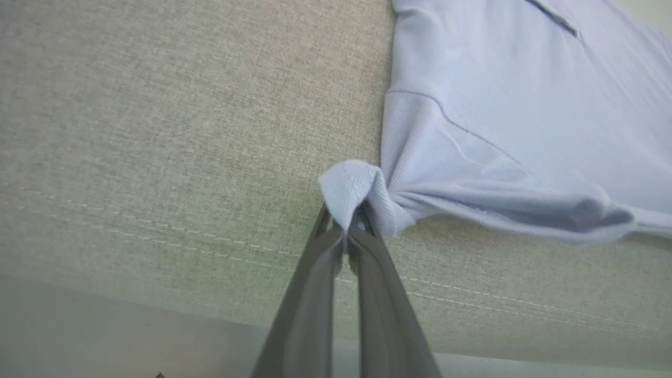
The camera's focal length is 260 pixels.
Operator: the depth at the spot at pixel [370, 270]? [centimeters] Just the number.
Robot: 7.0
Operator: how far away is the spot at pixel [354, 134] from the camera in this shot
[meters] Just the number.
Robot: 0.131
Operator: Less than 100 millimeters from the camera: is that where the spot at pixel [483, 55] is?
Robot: no
